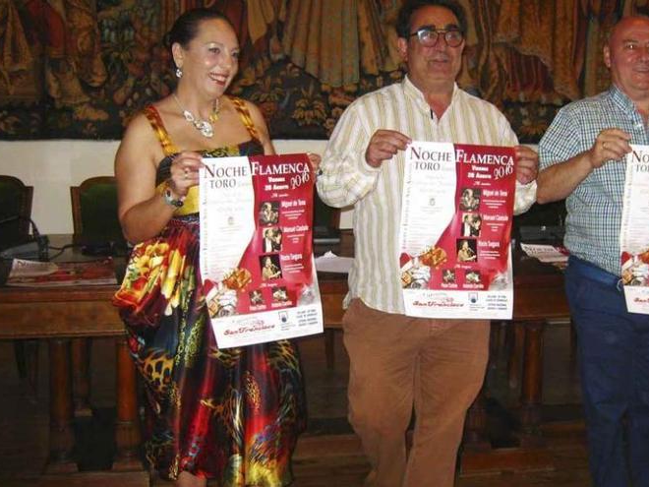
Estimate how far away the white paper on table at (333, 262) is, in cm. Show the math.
Opposite edges: (314, 261), (352, 263)
True size ≈ 14.1 cm
Apparent size = √((352 - 314)² + (263 - 261)²) = 38 px
Focal length ≈ 810 px
Depth = focal length × true size / apparent size = 810 × 14.1 / 38 = 300.6 cm
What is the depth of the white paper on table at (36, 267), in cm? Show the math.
Opposite edges: (11, 267), (58, 267)
True size ≈ 16.7 cm
Apparent size = 58 - 11 = 47 px
Depth = focal length × true size / apparent size = 810 × 16.7 / 47 = 287.8 cm
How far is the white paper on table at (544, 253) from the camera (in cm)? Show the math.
Opposite edges: (524, 252), (567, 255)
True size ≈ 17.6 cm
Apparent size = √((567 - 524)² + (255 - 252)²) = 43 px
Depth = focal length × true size / apparent size = 810 × 17.6 / 43 = 331.5 cm
